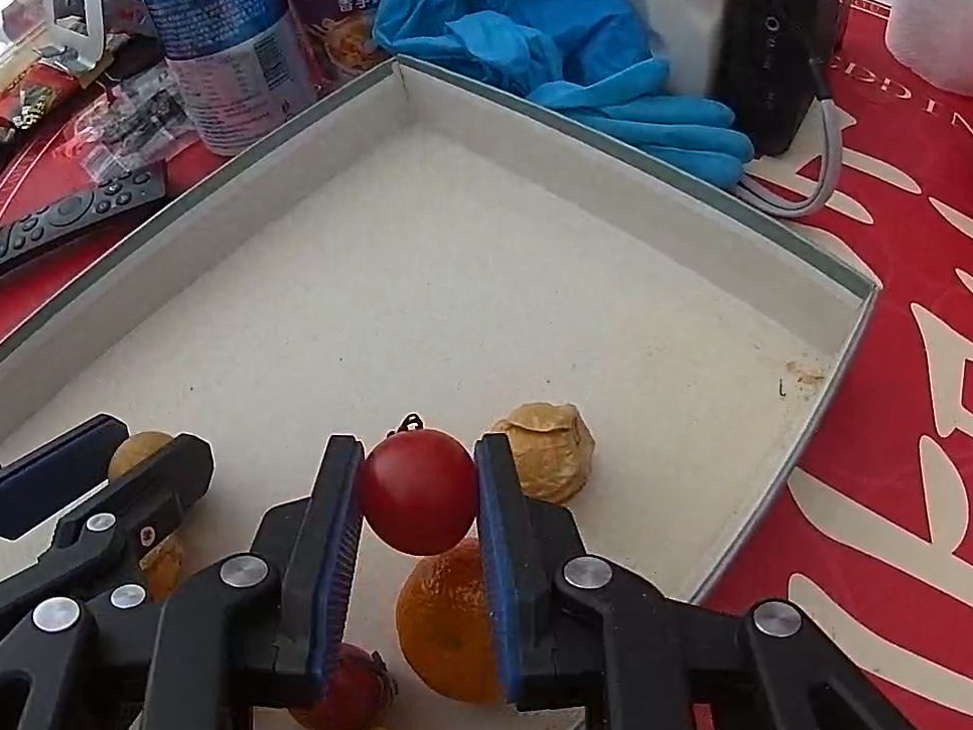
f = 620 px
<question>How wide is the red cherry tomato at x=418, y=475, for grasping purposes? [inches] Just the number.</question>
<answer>0.9</answer>
